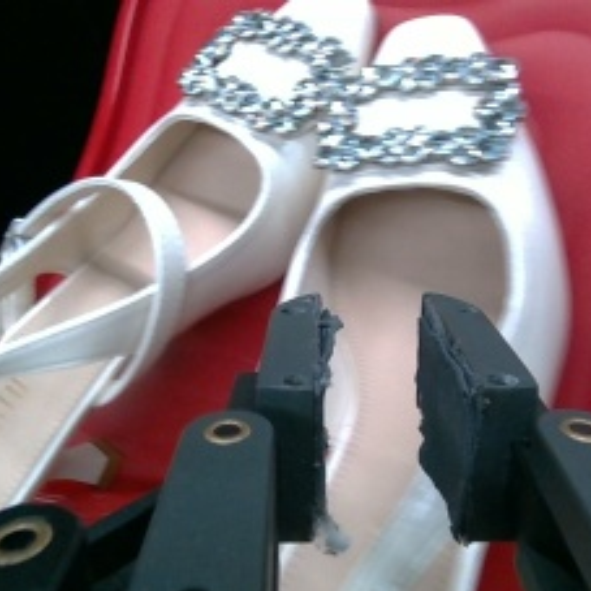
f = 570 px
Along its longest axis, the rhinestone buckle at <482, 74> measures 6.0 cm.
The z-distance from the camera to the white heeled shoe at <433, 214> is 18.5 cm.
